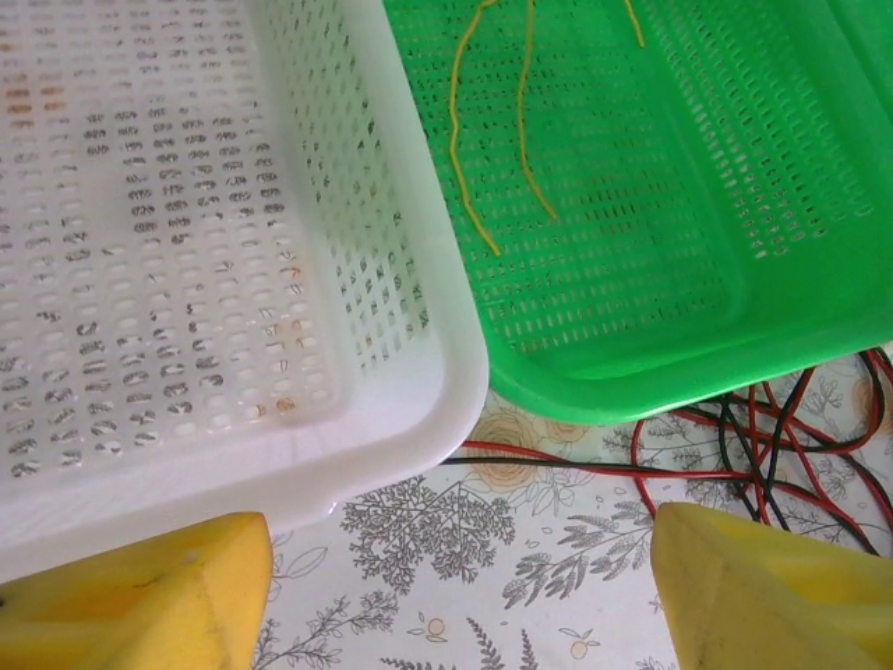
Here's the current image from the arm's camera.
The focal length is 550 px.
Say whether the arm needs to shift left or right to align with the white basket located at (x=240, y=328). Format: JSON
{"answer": "left"}
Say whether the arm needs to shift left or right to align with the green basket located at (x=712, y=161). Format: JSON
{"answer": "right"}
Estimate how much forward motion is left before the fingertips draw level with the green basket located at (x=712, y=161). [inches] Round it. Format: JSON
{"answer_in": 12}
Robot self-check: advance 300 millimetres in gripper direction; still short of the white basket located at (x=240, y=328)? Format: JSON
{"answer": false}
